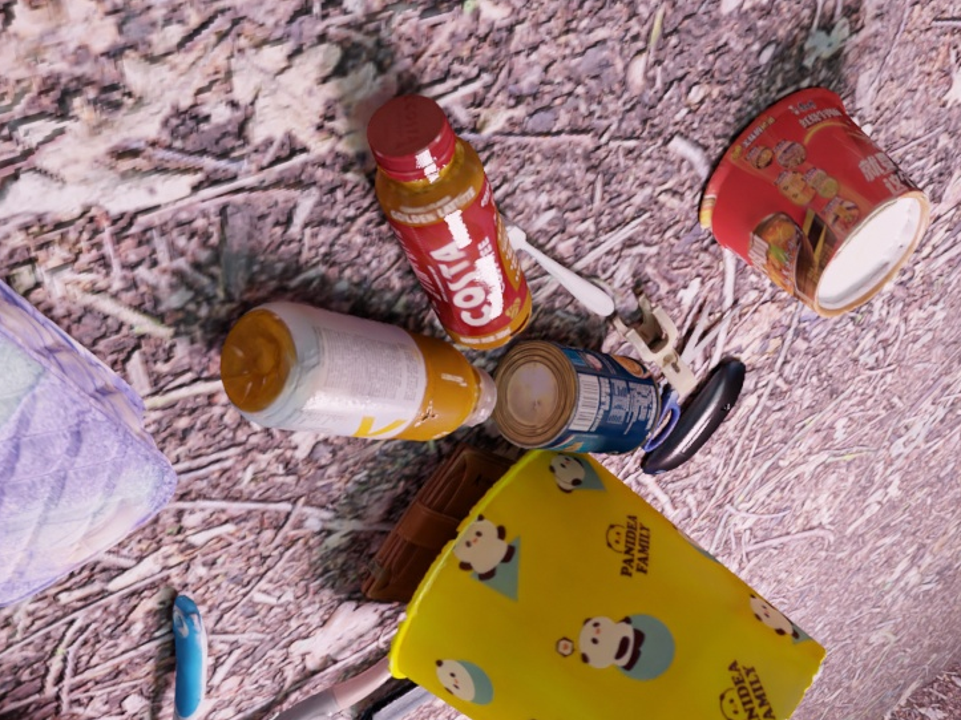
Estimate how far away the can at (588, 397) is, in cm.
86.3
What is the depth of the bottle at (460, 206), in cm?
66.1
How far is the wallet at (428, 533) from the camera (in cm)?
90.1
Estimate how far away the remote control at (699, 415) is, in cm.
109.0
